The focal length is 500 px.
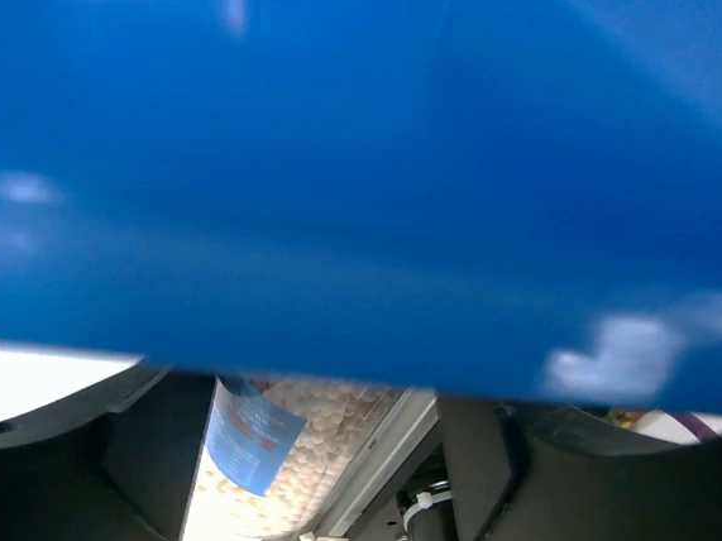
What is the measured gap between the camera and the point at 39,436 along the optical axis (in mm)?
67

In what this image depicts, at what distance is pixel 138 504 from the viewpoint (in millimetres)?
91

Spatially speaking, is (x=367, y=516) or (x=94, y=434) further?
(x=367, y=516)

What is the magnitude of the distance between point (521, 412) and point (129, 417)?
70 millimetres

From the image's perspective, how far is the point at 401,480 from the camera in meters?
0.280

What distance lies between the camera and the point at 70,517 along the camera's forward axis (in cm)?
6.9

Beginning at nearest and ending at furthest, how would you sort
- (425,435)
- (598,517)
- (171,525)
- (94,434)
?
(598,517), (94,434), (171,525), (425,435)

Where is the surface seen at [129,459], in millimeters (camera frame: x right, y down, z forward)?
(-42, 34, 87)

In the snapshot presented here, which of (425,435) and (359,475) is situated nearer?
(425,435)

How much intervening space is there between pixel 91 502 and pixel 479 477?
2.70 inches

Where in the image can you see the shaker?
(269, 448)

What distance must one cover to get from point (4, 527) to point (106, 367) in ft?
0.498

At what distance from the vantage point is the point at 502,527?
8.1cm

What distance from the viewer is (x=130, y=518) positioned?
88mm

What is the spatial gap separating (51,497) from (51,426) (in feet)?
0.042

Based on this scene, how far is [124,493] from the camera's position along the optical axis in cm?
8.5

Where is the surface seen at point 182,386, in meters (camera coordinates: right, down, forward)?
(-0.043, 0.028, 0.116)

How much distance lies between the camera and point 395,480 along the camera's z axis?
0.286 meters
